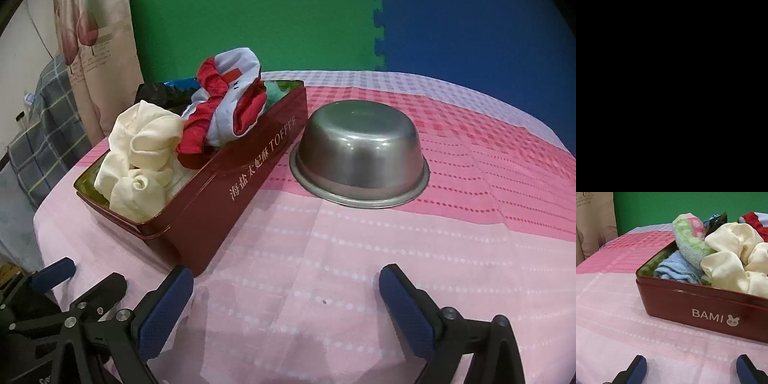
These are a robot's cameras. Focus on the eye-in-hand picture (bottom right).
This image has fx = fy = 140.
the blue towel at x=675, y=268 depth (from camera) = 164 mm
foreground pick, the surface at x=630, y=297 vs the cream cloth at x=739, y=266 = the cream cloth at x=739, y=266
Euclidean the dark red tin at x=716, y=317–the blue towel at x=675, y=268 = 75 mm
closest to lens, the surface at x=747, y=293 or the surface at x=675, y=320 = the surface at x=747, y=293
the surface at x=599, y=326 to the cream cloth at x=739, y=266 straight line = 167 mm
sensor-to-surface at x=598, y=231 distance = 555 mm
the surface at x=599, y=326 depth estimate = 157 mm
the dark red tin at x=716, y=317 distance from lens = 117 mm
